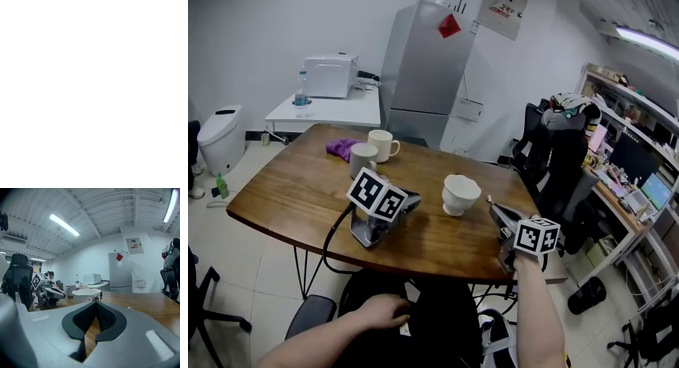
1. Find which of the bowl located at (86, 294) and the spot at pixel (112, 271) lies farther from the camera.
spot at pixel (112, 271)
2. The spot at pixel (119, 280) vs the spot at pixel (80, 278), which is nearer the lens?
spot at pixel (119, 280)
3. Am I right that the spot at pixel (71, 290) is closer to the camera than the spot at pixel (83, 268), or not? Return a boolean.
true
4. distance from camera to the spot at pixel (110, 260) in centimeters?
111.6
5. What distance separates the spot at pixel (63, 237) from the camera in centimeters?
207.0
